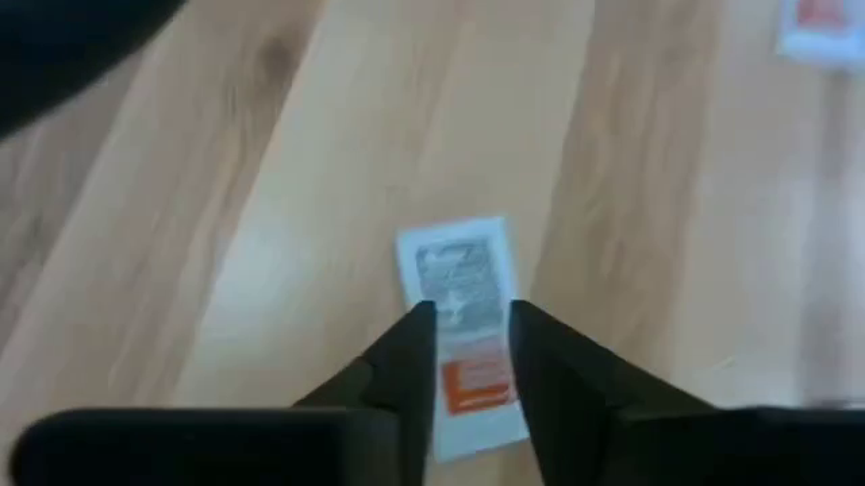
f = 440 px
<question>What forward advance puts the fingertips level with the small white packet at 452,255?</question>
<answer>2.7 cm.</answer>
